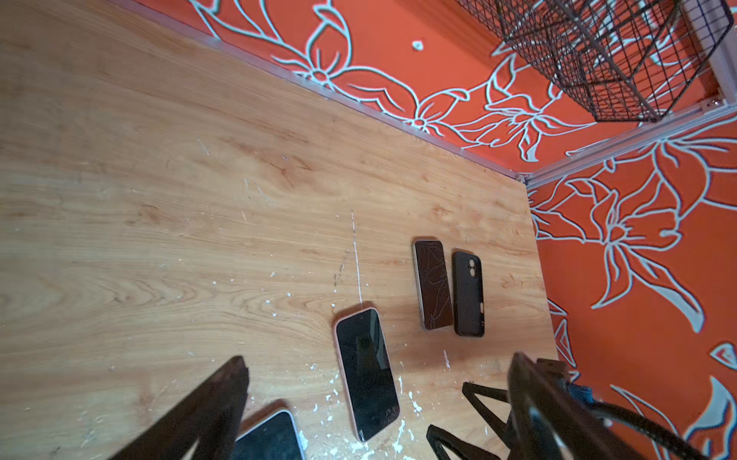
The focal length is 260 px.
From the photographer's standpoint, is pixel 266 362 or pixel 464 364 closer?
pixel 266 362

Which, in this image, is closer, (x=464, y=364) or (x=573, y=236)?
(x=464, y=364)

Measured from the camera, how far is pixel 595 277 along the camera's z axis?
25.77 inches

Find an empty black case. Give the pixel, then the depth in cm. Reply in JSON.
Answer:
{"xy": [467, 292], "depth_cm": 51.5}

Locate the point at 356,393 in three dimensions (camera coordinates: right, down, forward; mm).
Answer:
(-24, 215, 344)

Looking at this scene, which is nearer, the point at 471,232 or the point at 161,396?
the point at 161,396

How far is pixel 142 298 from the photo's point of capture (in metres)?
0.27

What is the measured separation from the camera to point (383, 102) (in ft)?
1.71

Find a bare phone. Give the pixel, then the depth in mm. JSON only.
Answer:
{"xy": [432, 284], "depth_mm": 467}

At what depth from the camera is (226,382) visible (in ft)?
0.26

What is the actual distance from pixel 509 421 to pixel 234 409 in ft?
1.17

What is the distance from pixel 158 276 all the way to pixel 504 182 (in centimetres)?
74.0

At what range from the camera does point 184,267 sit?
29.1 cm

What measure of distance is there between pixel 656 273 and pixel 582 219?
18.2cm

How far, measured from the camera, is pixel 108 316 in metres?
0.25

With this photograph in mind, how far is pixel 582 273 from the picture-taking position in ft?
2.23

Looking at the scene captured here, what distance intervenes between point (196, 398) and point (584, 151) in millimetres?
890

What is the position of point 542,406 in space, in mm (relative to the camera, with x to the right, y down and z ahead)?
(51, 53, 78)

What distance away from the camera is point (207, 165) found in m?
0.33
